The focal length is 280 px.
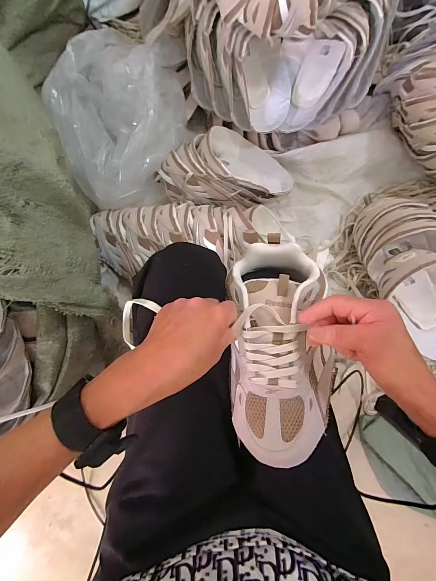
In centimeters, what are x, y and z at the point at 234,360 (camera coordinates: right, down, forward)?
(1.9, 8.4, 33.2)

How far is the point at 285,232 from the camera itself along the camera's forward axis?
72.1cm

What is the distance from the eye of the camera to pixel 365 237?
2.017ft

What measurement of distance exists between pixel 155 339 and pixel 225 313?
0.064 metres

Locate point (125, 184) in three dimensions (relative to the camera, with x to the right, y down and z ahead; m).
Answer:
(-0.185, -0.214, 0.559)

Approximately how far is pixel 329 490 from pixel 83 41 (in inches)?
36.22

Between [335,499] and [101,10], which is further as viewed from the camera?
[101,10]

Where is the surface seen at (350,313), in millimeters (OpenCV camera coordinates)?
(116, 20, 243)

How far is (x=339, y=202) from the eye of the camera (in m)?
0.713

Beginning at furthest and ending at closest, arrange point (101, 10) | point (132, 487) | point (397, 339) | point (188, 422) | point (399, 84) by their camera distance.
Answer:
point (101, 10) > point (399, 84) > point (188, 422) > point (132, 487) > point (397, 339)

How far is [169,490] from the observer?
1.038ft

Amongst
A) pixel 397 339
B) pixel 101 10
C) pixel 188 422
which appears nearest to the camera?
pixel 397 339

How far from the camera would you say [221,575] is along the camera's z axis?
0.853ft

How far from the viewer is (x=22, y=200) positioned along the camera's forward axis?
41.2cm

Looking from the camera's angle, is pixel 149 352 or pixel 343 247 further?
pixel 343 247

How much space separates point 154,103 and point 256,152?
27.7cm

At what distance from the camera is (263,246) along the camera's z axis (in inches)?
13.02

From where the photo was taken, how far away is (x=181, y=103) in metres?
0.645

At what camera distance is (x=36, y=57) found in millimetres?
723

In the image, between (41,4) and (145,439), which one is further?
(41,4)

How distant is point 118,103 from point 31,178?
10.04 inches

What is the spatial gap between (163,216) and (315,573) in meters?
0.587

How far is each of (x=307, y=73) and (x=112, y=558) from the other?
0.906 meters
